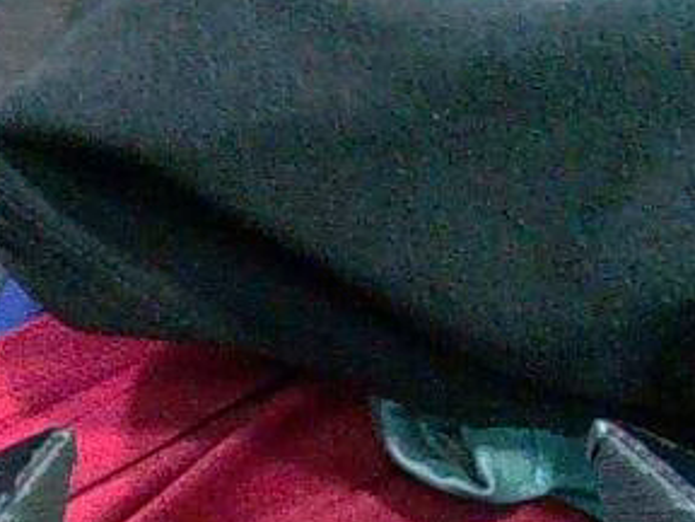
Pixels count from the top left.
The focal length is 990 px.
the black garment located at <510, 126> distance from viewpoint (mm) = 119
